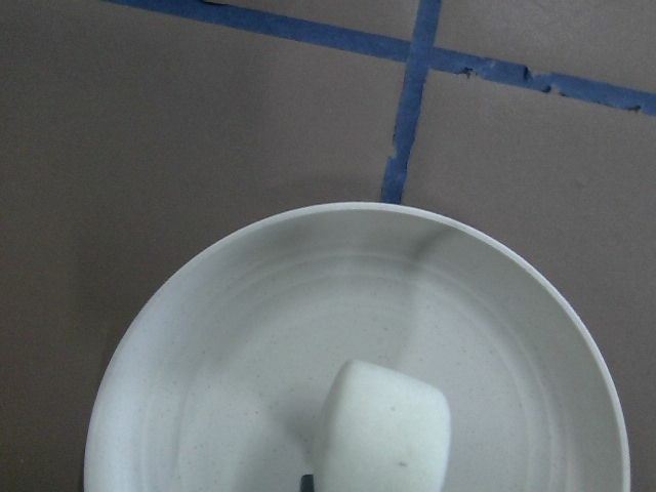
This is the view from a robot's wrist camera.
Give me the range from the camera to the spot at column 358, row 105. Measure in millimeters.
Close to 209mm.

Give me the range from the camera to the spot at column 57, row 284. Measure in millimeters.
Close to 204mm.

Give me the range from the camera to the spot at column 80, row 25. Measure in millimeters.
Close to 209mm.

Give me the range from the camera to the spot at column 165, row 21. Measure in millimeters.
Close to 210mm.

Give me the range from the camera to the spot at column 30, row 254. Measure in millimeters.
Close to 205mm.

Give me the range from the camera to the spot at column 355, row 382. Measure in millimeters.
Close to 148mm.

